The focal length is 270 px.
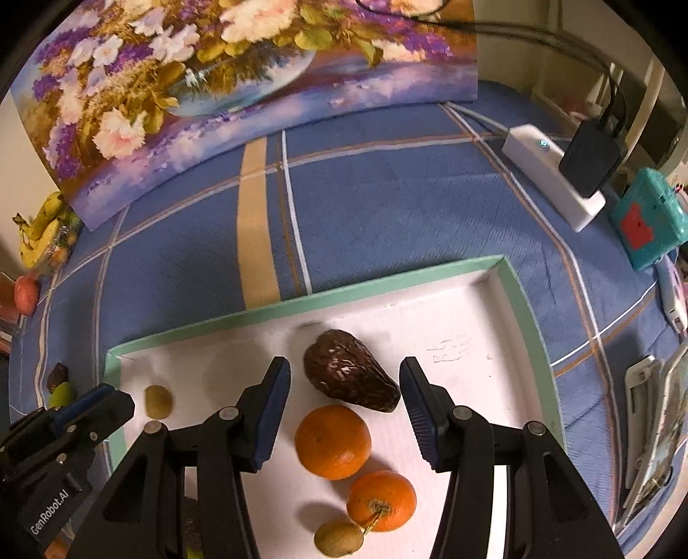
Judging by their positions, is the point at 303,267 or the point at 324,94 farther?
the point at 324,94

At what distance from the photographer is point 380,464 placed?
12.3cm

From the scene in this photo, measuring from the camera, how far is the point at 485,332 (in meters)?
0.143

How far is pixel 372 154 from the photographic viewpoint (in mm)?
210

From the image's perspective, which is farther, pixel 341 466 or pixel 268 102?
pixel 268 102

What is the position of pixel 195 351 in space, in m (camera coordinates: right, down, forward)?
(-0.103, 0.039, 0.160)

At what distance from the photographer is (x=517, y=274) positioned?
0.494 ft

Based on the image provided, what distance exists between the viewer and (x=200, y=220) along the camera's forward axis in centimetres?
20.5

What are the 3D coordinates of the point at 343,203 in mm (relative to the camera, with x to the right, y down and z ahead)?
(0, -68, 188)

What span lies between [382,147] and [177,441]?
0.252 metres

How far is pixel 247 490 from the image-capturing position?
0.402 ft

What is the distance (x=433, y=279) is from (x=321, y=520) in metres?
0.157

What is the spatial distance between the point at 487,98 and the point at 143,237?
463 millimetres

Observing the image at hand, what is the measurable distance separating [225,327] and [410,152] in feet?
0.678

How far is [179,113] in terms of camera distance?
0.633 ft

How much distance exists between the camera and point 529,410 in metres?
0.117

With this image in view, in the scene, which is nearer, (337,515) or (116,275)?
(337,515)

